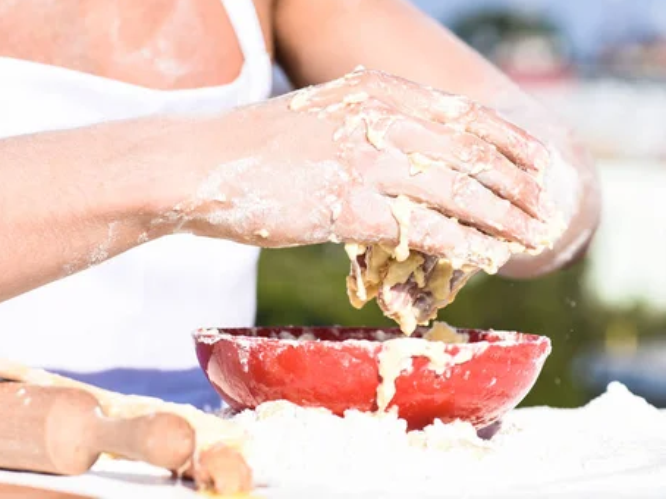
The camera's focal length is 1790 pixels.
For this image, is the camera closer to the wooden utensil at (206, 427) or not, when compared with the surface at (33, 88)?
Yes.
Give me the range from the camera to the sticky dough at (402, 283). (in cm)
The depth is 99.5 centimetres.
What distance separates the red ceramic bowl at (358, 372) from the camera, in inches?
Around 36.7 inches.
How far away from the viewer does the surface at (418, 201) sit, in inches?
Maybe 37.7 inches.
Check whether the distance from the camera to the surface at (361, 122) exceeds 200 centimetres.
No.
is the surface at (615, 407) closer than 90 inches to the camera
Yes.
